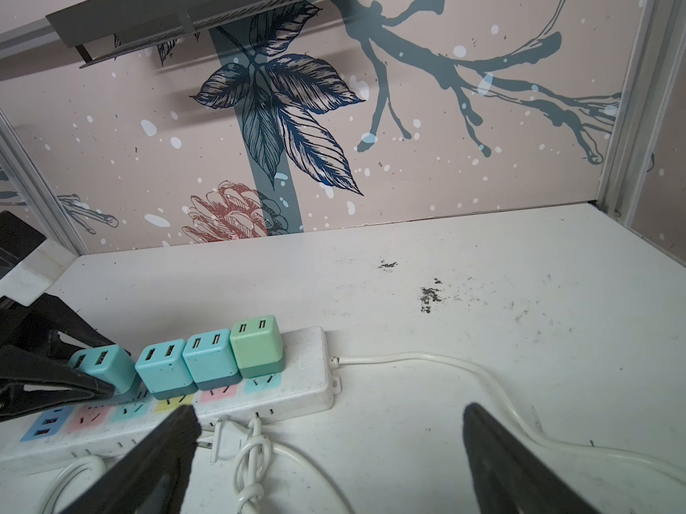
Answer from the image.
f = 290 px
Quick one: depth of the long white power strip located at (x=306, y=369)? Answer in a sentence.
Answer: The distance from the camera to the long white power strip located at (x=306, y=369) is 10.7 inches.
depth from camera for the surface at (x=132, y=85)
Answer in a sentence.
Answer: From the lens, the surface at (x=132, y=85) is about 21.6 inches away.
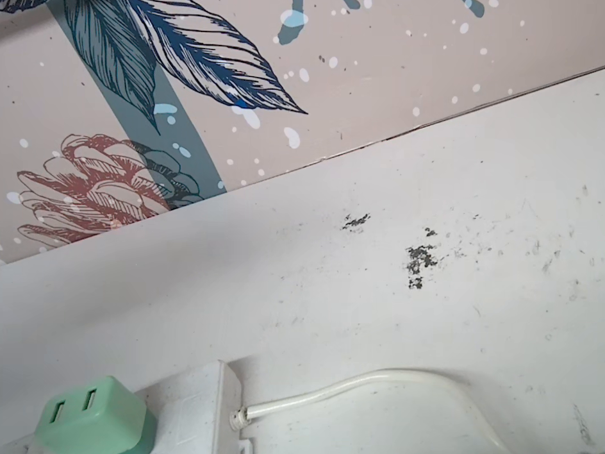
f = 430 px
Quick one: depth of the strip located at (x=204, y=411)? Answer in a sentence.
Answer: The distance from the camera to the strip located at (x=204, y=411) is 10.8 inches.
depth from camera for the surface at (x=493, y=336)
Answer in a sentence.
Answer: From the lens, the surface at (x=493, y=336) is about 10.3 inches away.
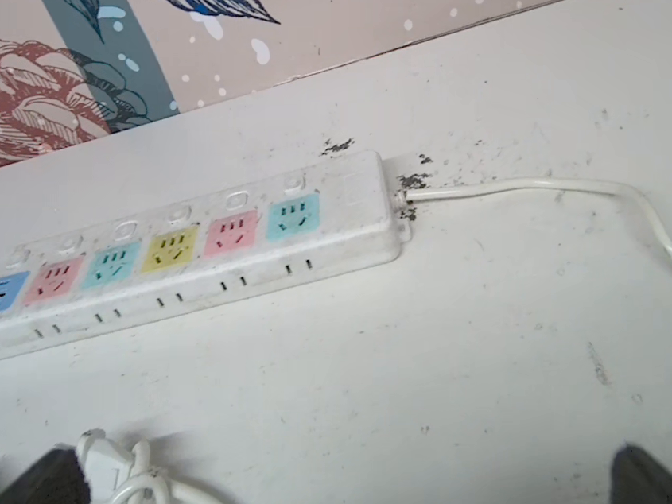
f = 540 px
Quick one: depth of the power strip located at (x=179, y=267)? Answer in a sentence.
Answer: The distance from the camera to the power strip located at (x=179, y=267) is 13.3 inches.
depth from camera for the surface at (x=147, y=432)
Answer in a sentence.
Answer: From the lens, the surface at (x=147, y=432) is about 11.9 inches away.
